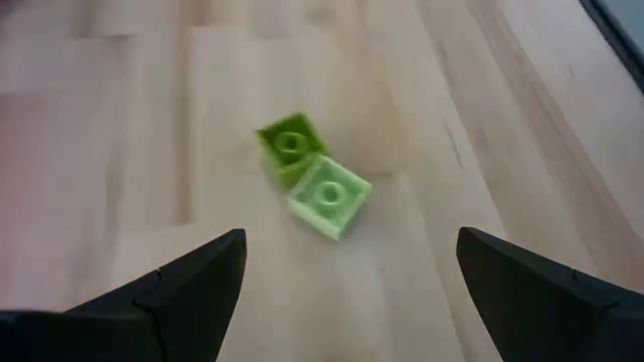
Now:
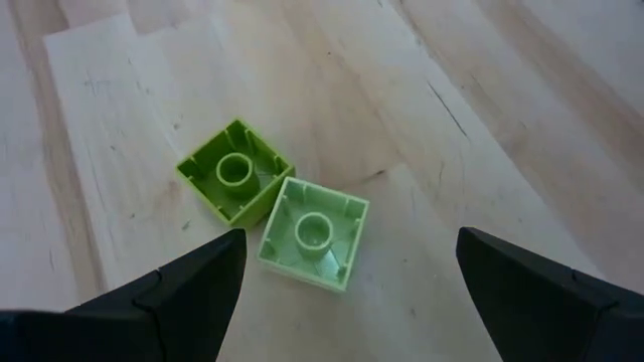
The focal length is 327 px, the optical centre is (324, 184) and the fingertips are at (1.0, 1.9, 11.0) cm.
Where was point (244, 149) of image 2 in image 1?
[301, 131]
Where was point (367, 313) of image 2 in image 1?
[349, 260]
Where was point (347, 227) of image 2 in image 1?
[351, 196]
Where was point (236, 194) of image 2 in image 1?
[287, 157]
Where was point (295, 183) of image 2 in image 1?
[325, 160]
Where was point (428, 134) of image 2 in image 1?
[432, 157]
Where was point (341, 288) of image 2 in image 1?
[335, 232]
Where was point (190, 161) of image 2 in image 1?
[266, 129]
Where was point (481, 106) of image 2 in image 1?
[479, 147]
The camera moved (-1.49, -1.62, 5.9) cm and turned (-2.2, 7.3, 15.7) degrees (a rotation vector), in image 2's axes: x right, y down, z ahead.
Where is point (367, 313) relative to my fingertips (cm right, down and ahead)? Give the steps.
In image 1: (349, 260)
Lens distortion: small
With the camera's turn undone = (349, 260) rotated by (2.2, -7.3, -15.7) degrees = (325, 243)
Parallax in y = 243 - 313 = -70 px
Pixels from centre = 243 - 184 = 59 px
Depth = (focal length * move down - pixels from centre * move ahead) / parallax = (327 * (-1.62) - 59 * 5.9) / (-70) = (-529.74 - 348.1) / (-70) = -877.84 / (-70) = 12.5 cm
Right of the camera = (x - centre x) * depth / focal length = (367 - 324) * 12.5 / 327 = 1.6 cm
Down from the camera = (y - centre y) * depth / focal length = (313 - 184) * 12.5 / 327 = 4.9 cm
From the fingertips = (right, down, depth) - fingertips = (1.6, 4.9, 12.5) - (1.0, 1.9, 11.0) = (0.6, 3.0, 1.5) cm
Is that point where the fingertips would close? no
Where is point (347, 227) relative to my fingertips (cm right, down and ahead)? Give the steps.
In image 1: (351, 196)
Lens distortion: small
With the camera's turn undone = (351, 196) rotated by (2.2, -7.3, -15.7) degrees = (310, 182)
Parallax in y = 182 - 227 = -45 px
Pixels from centre = 182 - 184 = -2 px
Depth = (focal length * move down - pixels from centre * move ahead) / parallax = (327 * (-1.62) - (-2) * 5.9) / (-45) = (-529.74 - (-11.8)) / (-45) = -517.94 / (-45) = 11.5 cm
Right of the camera = (x - centre x) * depth / focal length = (347 - 324) * 11.5 / 327 = 0.8 cm
Down from the camera = (y - centre y) * depth / focal length = (227 - 184) * 11.5 / 327 = 1.5 cm
From the fingertips = (right, down, depth) - fingertips = (0.8, 1.5, 11.5) - (1.0, 1.9, 11.0) = (-0.2, -0.4, 0.5) cm
Is that point where the fingertips would close? maybe
